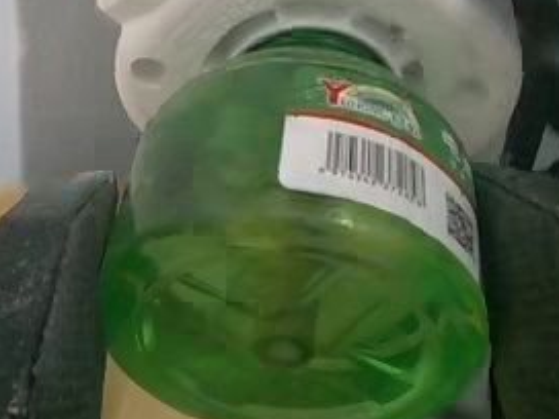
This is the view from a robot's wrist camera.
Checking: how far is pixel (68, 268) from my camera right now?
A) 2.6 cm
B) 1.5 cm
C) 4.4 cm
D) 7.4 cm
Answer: D
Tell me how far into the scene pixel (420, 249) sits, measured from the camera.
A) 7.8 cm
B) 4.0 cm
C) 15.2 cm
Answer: A
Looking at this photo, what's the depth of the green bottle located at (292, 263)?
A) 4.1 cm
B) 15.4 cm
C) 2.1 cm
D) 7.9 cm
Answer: D
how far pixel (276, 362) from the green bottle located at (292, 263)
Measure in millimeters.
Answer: 17 mm
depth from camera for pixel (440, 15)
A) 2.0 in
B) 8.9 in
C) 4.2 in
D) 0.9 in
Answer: C
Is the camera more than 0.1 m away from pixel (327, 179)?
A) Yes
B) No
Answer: B
